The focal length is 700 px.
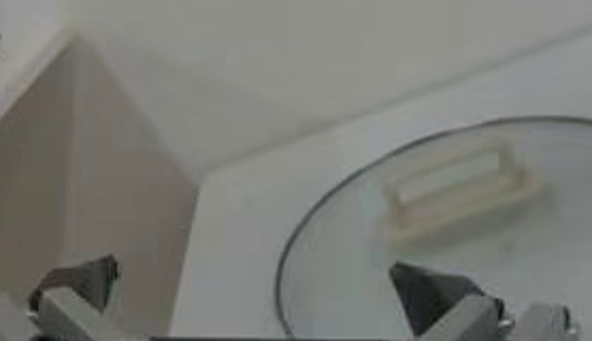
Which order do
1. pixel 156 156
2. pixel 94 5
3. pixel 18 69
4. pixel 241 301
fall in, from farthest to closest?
pixel 156 156 > pixel 94 5 > pixel 18 69 > pixel 241 301

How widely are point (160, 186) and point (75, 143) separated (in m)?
0.102

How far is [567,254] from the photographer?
44.4 cm

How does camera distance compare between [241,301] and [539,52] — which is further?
[539,52]

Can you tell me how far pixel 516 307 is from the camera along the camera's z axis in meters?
0.424

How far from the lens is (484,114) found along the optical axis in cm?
62.5

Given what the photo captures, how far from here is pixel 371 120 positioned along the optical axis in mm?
694

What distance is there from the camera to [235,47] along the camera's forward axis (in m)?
0.680

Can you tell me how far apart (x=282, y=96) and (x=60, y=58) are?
227mm

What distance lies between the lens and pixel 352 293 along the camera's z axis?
484mm

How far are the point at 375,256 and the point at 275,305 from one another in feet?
0.257

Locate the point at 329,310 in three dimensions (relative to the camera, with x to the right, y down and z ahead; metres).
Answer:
(0.020, 0.091, 0.479)

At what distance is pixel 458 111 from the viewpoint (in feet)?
2.102

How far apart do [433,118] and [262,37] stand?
0.178 metres

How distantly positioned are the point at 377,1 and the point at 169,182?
29.1 cm

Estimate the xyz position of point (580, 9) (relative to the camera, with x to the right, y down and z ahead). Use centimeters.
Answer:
(26.3, -15.1, 66.6)

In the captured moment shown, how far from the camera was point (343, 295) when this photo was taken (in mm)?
486

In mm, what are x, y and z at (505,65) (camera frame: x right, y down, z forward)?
(197, -101, 679)

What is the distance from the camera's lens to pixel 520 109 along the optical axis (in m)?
0.606

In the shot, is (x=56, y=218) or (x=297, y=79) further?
(x=56, y=218)

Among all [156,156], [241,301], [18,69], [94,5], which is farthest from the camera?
[156,156]

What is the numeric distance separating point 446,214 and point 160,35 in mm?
346
